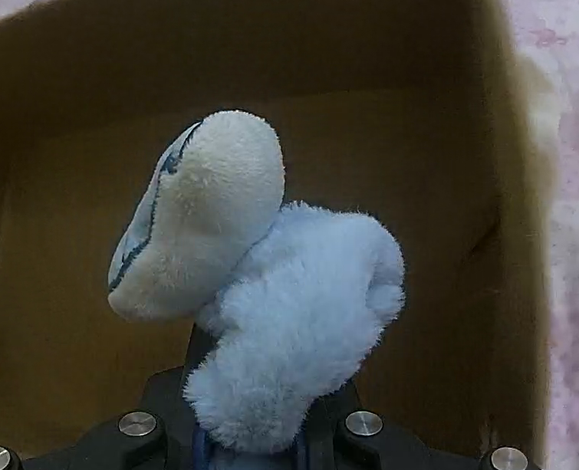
- closer: point [445, 90] or point [48, 360]: point [445, 90]
- depth reading for point [376, 98]: 21 cm
- estimated depth of point [464, 404]: 17 cm
- extra depth of point [56, 166] over point [167, 85]: 5 cm
- viewer distance to point [484, 253]: 17 cm
- point [484, 253] / point [167, 85] distance: 16 cm
